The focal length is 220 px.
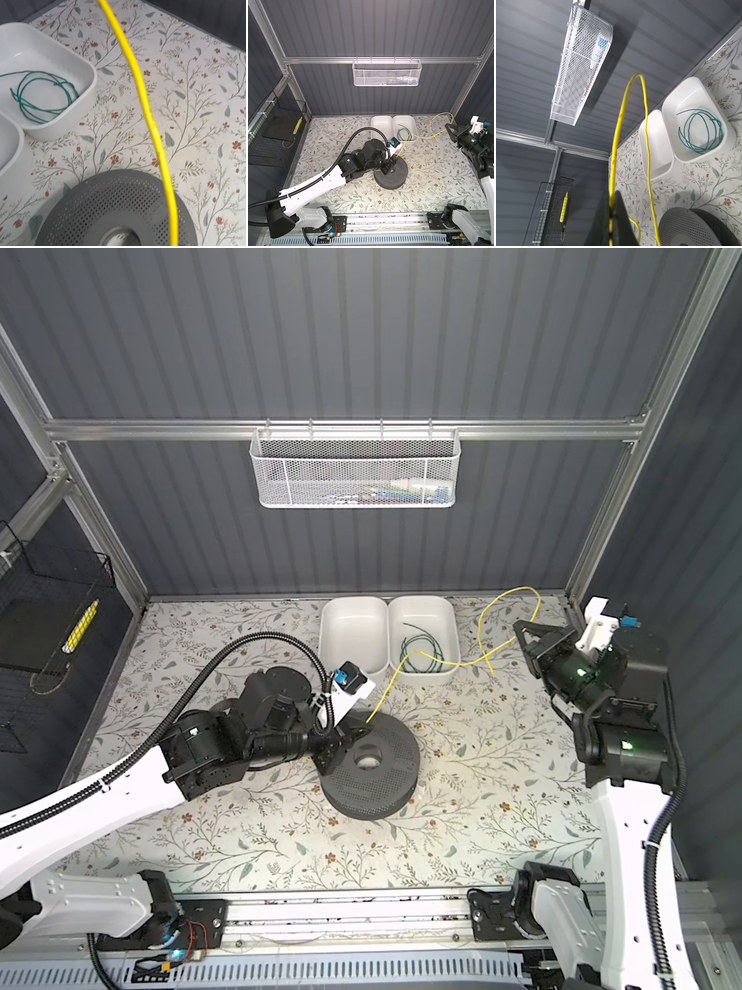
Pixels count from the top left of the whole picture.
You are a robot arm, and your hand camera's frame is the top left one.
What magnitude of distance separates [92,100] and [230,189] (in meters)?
0.30

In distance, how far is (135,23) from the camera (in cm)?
60.2

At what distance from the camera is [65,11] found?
25.20 inches

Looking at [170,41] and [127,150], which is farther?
[170,41]

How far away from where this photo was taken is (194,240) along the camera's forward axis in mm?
263

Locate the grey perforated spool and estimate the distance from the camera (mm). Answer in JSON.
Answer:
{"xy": [75, 242], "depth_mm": 282}

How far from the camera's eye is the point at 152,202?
296mm

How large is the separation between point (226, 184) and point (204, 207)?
0.06 metres

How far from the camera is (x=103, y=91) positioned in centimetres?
49.1

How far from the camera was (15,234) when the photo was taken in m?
0.36

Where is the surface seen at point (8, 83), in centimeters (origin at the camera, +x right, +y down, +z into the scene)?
(-22.4, -7.3, 51.6)

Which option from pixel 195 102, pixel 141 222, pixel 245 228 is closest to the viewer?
pixel 141 222

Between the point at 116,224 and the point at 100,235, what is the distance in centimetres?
2.2

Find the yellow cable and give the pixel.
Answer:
(145, 106)

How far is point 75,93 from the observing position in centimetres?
48.1

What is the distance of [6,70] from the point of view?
533mm

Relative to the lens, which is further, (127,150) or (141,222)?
(127,150)

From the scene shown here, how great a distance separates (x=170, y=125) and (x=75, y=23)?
367 mm

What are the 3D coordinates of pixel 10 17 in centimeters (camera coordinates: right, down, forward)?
(-26.6, -24.2, 63.0)
